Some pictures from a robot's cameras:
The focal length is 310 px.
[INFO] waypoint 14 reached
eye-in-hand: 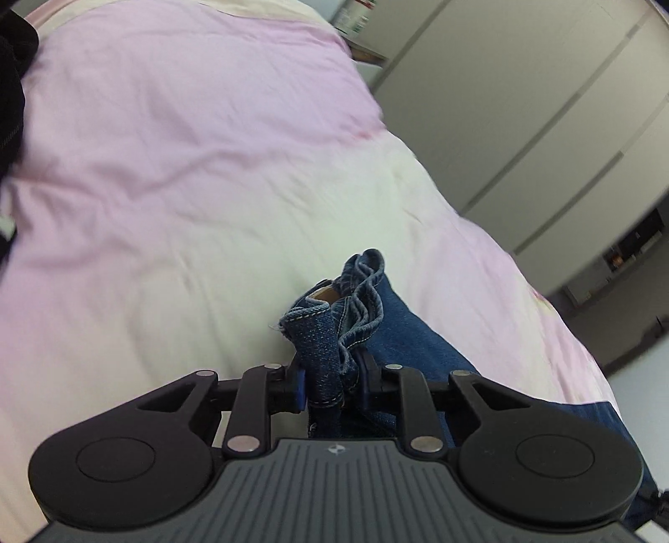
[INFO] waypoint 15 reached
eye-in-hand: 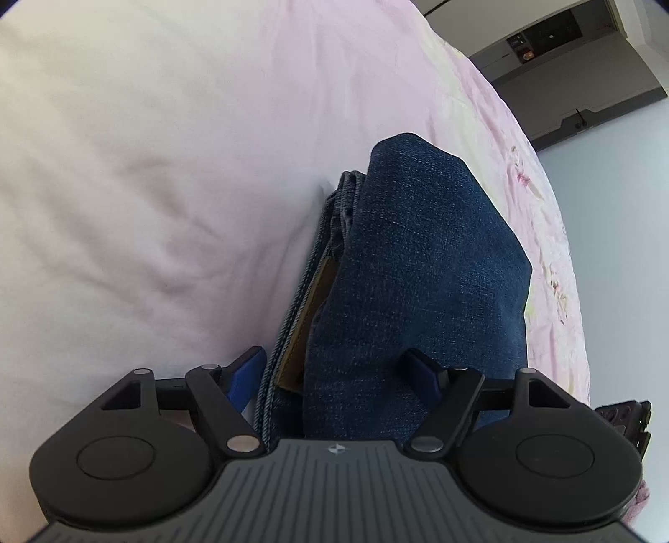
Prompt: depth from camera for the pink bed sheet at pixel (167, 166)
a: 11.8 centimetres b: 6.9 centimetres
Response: a

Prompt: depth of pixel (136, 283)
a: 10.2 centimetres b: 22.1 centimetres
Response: a

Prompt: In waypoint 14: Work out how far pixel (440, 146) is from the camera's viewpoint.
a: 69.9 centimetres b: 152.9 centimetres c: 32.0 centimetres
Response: b

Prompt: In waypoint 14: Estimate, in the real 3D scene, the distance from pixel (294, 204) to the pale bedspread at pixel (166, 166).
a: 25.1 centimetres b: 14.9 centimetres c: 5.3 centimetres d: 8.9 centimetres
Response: b

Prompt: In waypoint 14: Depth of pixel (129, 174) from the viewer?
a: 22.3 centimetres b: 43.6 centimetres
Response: a

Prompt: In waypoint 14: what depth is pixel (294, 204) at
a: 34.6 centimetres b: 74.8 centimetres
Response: a

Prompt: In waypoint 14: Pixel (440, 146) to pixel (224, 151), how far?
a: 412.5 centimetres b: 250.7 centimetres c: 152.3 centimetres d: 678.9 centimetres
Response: c

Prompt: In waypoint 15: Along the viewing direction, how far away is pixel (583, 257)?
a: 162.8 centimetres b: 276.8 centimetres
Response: a

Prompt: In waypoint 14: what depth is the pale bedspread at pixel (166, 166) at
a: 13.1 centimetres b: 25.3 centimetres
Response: b

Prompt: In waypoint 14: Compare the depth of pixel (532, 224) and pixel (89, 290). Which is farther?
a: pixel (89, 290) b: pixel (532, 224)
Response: b

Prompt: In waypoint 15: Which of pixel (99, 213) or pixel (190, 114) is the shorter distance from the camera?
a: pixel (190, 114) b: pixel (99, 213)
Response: b

